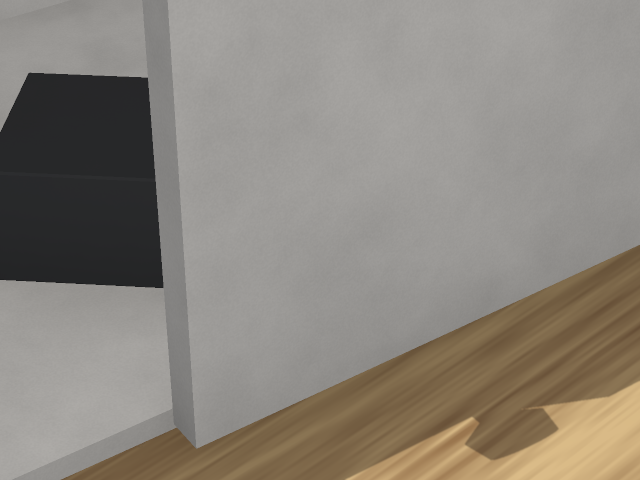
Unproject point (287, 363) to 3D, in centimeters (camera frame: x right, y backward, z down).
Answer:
(-1.0, -49.2, 3.9)

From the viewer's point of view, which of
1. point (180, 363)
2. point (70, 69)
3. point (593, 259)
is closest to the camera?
point (180, 363)

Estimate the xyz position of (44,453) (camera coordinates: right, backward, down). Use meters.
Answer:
(-0.085, -0.477, 0.066)

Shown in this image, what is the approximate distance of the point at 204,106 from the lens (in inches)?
16.55

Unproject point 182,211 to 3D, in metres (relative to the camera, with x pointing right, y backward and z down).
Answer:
(-0.039, -0.434, -0.008)

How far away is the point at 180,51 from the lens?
406 millimetres

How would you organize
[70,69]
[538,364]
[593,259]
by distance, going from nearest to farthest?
[538,364] → [593,259] → [70,69]

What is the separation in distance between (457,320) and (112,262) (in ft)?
0.400

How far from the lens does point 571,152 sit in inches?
20.67

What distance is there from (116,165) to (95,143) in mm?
17

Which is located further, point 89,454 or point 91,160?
point 91,160

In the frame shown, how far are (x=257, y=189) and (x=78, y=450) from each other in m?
0.103

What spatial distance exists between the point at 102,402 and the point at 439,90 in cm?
14.7

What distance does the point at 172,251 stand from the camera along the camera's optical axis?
0.449m

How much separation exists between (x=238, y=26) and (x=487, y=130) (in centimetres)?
11.2

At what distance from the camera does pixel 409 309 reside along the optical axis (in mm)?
515

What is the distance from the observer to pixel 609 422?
0.501 metres

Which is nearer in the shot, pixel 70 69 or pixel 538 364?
pixel 538 364

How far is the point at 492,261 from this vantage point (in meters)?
0.529

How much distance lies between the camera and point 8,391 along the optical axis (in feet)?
1.642

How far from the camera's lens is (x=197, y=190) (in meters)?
0.434

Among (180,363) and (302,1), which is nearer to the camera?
(302,1)

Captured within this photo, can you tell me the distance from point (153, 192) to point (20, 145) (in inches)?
2.08
